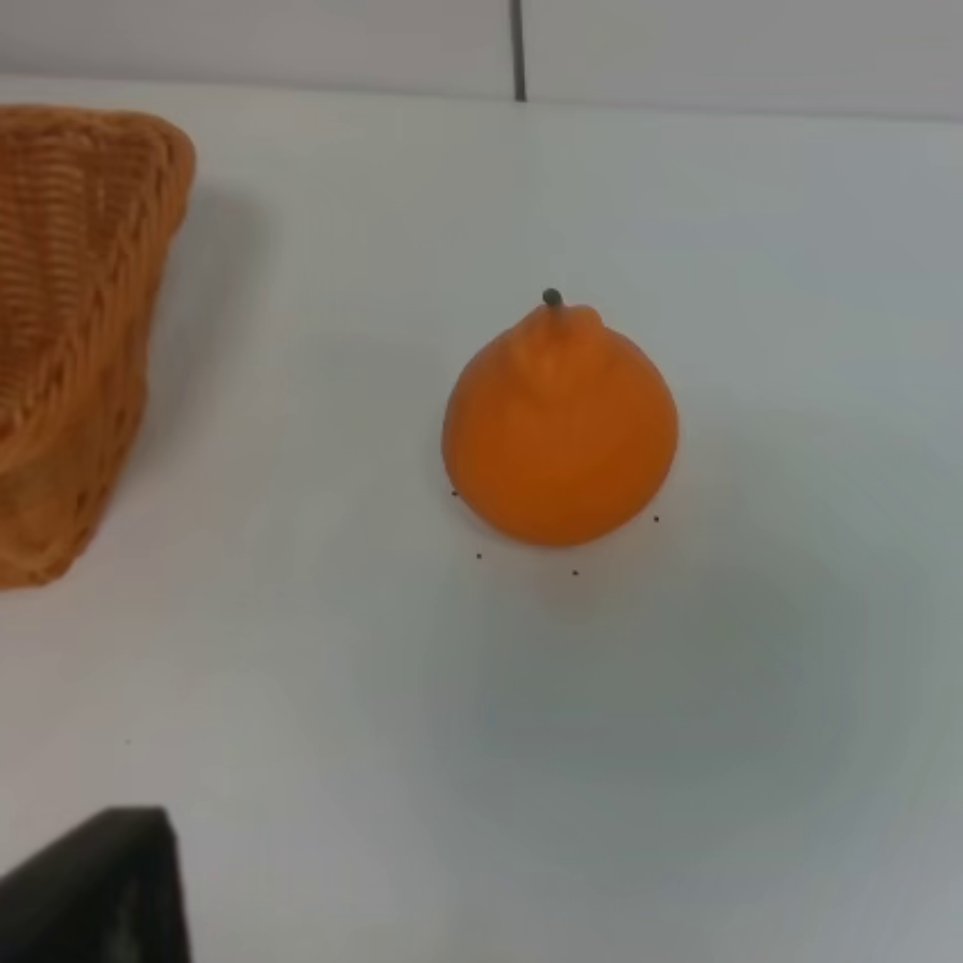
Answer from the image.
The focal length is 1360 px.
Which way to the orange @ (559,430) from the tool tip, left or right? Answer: Left
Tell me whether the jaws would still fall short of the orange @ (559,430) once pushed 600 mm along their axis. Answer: No
